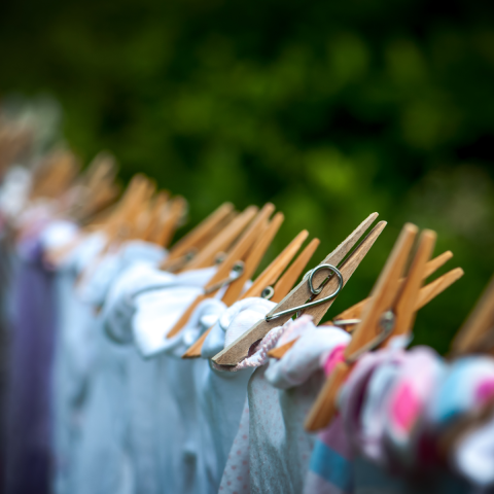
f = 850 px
Could you tell me how long the wooden peg at pixel x=364, y=326 is in the real world? Round it. Answer in a sentence. Answer: It's about 6 centimeters long.
quick check: the wooden peg at pixel x=364, y=326 or the clothespin spring at pixel x=313, y=291 closer to cam? Answer in a sentence. Answer: It's the wooden peg.
Actual length of the clothespin spring at pixel x=313, y=291, please. Round it. Answer in a sentence. Answer: That's around 3 centimeters.
Tell me how wide the clothespin spring at pixel x=313, y=291 is. Round it. Answer in a sentence. Answer: I'd put it at 1 centimeter.
